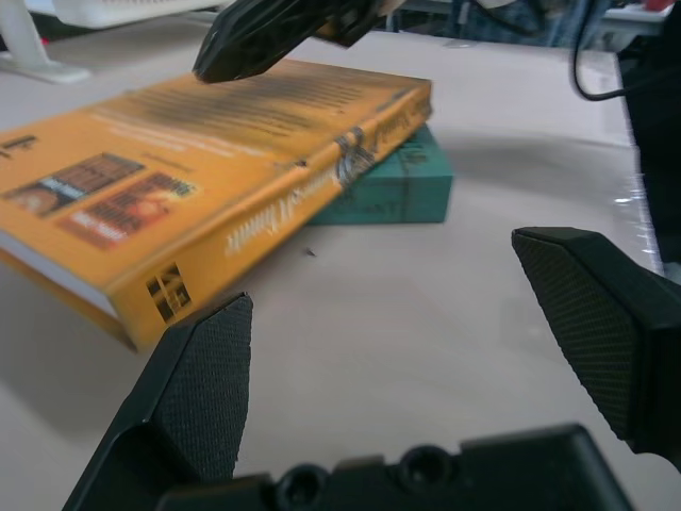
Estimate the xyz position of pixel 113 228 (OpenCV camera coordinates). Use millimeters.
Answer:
(-76, -10, 140)

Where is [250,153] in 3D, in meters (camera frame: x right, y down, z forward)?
(-0.039, -0.045, 0.183)

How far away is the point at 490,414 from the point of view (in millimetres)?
156

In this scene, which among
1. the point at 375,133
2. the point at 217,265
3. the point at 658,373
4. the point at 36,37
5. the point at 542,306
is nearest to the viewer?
the point at 658,373

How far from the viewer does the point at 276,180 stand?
165 mm

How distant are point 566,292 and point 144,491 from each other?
0.08 meters

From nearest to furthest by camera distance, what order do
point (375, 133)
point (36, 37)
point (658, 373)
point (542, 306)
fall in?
point (658, 373), point (542, 306), point (375, 133), point (36, 37)

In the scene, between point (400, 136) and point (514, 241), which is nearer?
point (514, 241)

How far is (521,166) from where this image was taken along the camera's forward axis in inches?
12.31

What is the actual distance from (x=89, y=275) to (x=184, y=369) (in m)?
0.07

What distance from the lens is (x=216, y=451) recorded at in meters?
0.07

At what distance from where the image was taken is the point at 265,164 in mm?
175

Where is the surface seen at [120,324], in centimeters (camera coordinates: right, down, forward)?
(-6.5, 2.0, 12.4)

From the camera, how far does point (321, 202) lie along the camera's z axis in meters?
0.19

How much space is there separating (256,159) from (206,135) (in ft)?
0.12

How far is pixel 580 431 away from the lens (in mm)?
49

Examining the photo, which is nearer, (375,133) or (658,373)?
(658,373)

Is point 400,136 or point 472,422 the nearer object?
point 472,422

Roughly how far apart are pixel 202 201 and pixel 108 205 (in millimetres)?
34

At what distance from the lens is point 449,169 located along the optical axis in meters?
0.23

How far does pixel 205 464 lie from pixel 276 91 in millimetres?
217

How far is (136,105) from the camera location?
0.23 m

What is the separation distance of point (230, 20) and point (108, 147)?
0.09 meters
